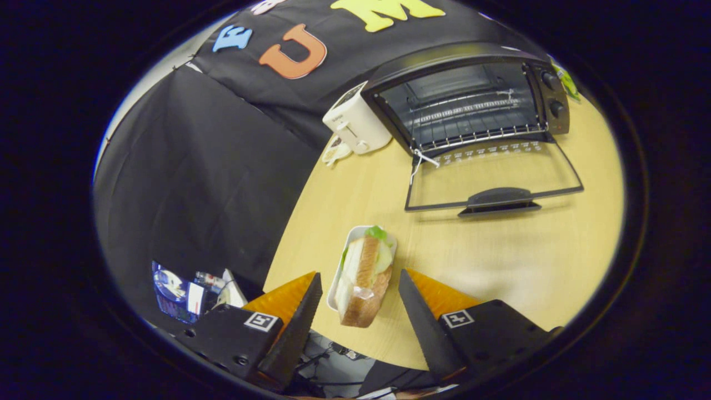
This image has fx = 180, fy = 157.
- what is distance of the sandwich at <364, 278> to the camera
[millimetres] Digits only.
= 144
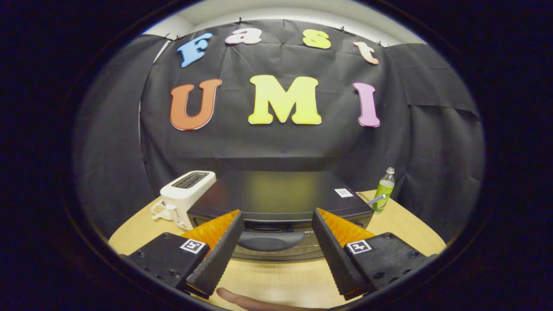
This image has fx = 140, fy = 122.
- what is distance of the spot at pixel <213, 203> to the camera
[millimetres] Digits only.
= 211
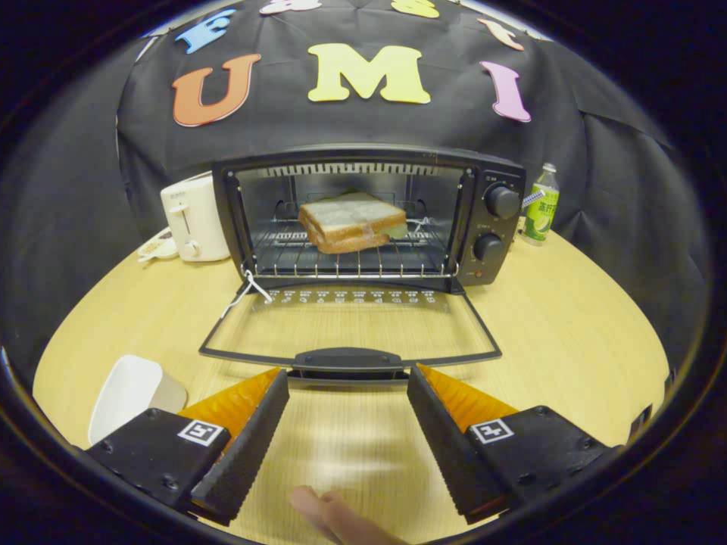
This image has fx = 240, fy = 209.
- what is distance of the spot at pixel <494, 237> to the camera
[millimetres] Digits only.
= 236
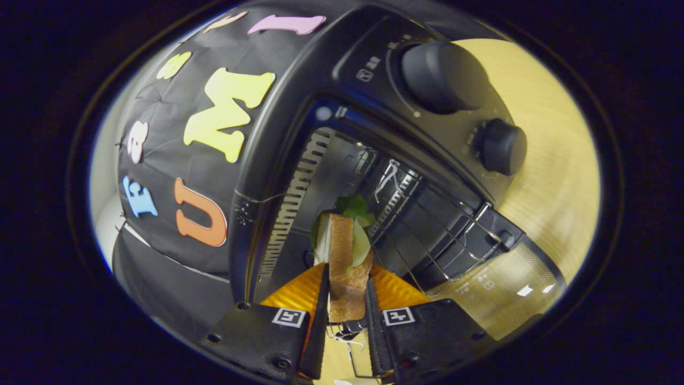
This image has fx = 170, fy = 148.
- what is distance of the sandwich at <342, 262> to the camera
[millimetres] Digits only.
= 116
